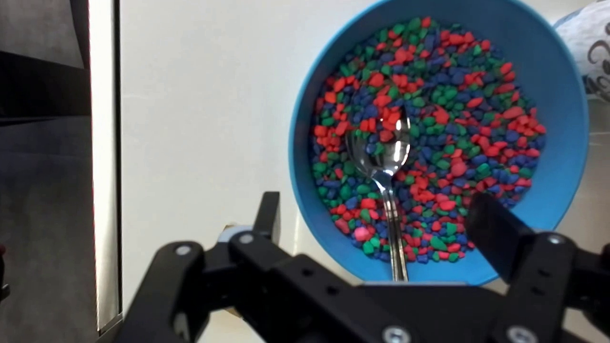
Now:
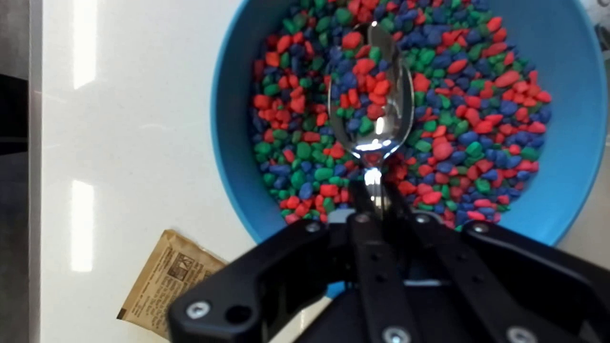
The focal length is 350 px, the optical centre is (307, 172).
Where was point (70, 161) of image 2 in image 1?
[146, 168]
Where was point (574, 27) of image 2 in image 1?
[568, 79]
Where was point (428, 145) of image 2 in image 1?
[447, 164]
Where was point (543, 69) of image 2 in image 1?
[541, 106]
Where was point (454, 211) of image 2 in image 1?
[465, 216]
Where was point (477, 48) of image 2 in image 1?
[491, 87]
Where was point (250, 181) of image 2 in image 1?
[308, 192]
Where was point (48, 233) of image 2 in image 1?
[128, 228]
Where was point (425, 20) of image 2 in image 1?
[451, 64]
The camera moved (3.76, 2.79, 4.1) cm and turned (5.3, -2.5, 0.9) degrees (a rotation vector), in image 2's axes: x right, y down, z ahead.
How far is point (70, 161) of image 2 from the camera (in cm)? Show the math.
In image 1: (146, 168)
Lens distortion: small
With the camera's turn undone = (146, 168) rotated by (-5.3, 2.5, -0.9) degrees = (164, 203)
Parallax in x = 164 − 70 = 94 px
Pixels from centre = 164 − 307 = -143 px
Depth = (focal length × move right − pixels from centre × move ahead) / parallax = (350 × 3.76 − (-143) × 4.1) / 94 = (1316 − (-586.3)) / 94 = 1902.3 / 94 = 20.2 cm
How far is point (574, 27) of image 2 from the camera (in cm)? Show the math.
In image 1: (568, 79)
Lens distortion: small
With the camera's turn undone = (568, 79) rotated by (-5.3, 2.5, -0.9) degrees = (585, 106)
Parallax in y = 106 − 27 = 79 px
Pixels from centre = 106 − 172 = -66 px
Depth = (focal length × move down − pixels from centre × move ahead) / parallax = (350 × 2.79 − (-66) × 4.1) / 79 = (976.5 − (-270.6)) / 79 = 1247.1 / 79 = 15.8 cm
